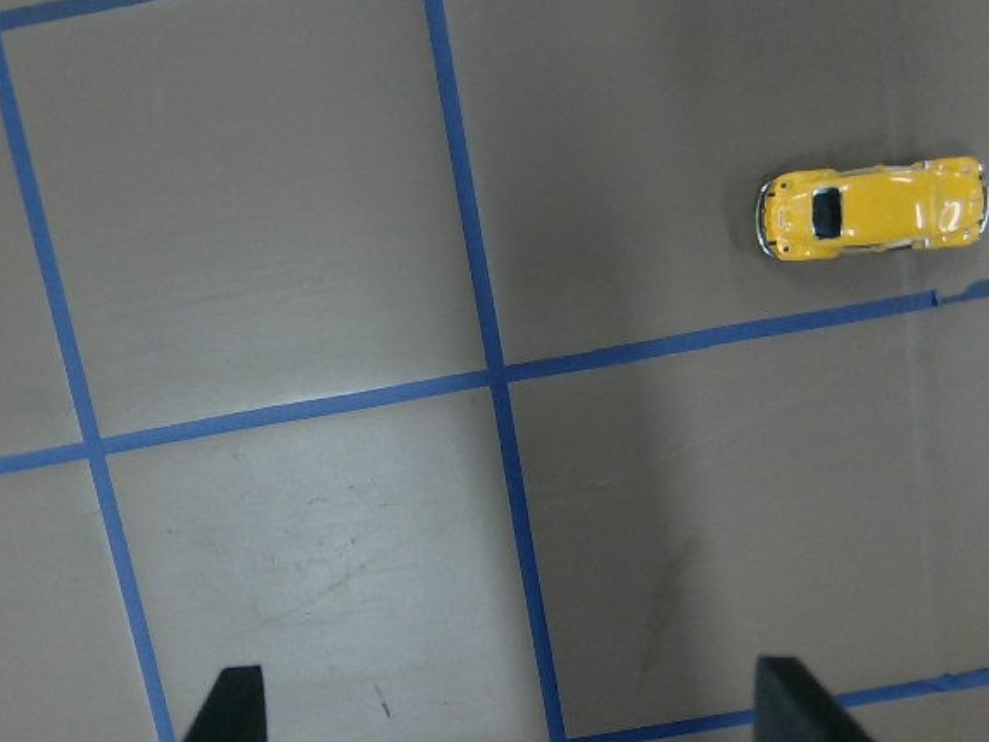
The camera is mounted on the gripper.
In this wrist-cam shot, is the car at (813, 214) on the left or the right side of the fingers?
Right
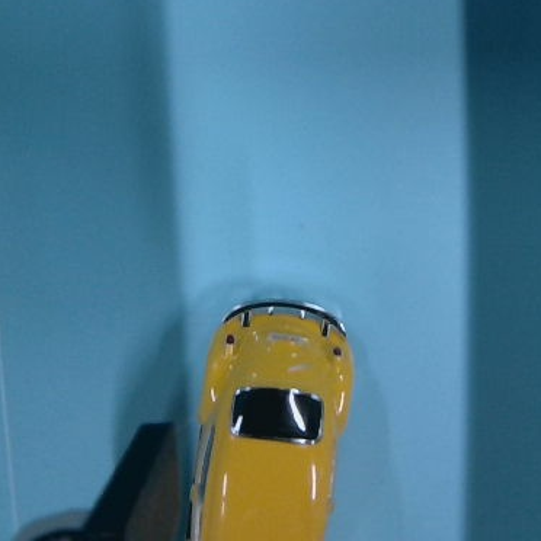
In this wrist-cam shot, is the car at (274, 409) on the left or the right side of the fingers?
Left
